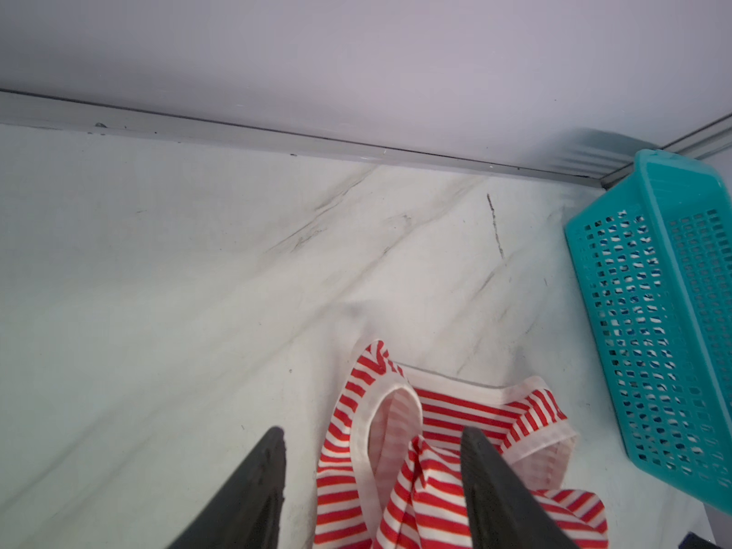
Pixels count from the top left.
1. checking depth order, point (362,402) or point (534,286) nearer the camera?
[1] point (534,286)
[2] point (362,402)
2
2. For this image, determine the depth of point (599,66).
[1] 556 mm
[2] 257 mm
2
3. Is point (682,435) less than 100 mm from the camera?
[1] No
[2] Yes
1
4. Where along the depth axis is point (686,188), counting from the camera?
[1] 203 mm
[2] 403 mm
2
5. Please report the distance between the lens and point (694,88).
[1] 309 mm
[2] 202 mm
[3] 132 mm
1
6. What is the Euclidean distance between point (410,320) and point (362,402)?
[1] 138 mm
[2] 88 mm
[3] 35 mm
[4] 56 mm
2
